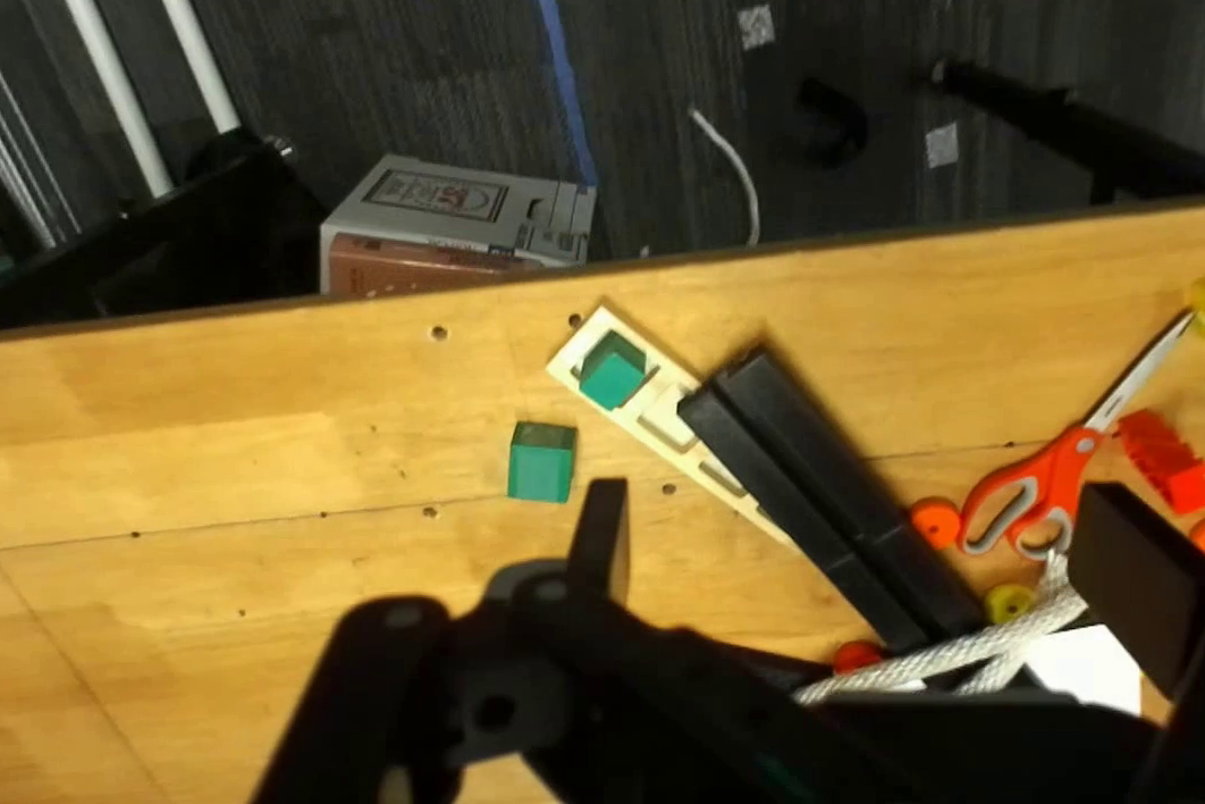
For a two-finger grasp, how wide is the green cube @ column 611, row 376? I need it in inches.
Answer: 1.4 in
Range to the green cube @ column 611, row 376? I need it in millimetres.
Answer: 473 mm
